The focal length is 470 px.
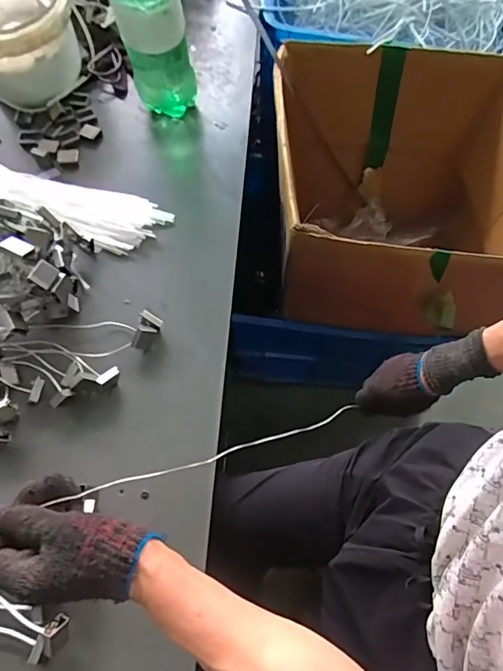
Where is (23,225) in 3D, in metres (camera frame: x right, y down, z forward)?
(-0.311, -0.150, 0.712)

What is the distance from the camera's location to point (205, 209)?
84.1cm

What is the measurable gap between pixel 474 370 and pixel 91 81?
2.954 feet

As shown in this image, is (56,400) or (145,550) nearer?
(145,550)

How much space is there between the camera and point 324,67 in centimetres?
105.8

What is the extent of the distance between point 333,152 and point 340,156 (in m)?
0.023

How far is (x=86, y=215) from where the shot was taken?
82.0 cm

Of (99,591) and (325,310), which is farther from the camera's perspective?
(325,310)

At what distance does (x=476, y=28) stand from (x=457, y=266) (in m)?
0.803

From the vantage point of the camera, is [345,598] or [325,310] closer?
[345,598]

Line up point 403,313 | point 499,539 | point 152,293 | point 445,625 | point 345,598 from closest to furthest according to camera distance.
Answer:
1. point 499,539
2. point 445,625
3. point 345,598
4. point 152,293
5. point 403,313

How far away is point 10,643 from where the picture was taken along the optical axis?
0.561m

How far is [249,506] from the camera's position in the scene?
63.1 cm

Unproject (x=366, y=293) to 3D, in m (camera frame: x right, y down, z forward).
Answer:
(0.232, -0.082, 0.922)

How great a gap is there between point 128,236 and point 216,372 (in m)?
0.271

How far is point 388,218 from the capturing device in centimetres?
129.2

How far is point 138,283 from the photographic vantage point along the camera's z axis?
771mm

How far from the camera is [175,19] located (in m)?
0.791

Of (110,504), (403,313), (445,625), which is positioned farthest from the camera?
(403,313)

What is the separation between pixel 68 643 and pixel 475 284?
80.2 centimetres

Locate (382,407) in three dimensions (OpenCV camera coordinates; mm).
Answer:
(196, 107, 678)

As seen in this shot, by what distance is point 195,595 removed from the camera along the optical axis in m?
0.383

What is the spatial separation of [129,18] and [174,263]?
37.1cm
